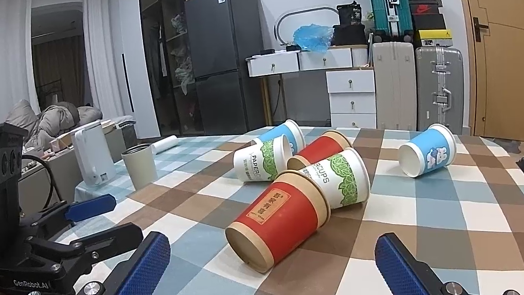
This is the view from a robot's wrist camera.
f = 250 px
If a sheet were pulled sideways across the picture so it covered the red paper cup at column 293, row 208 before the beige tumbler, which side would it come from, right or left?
Right

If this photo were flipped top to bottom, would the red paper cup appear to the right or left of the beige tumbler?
Right

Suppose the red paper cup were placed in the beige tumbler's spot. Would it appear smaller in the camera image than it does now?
Yes

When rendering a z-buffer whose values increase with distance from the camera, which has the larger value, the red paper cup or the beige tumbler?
The beige tumbler

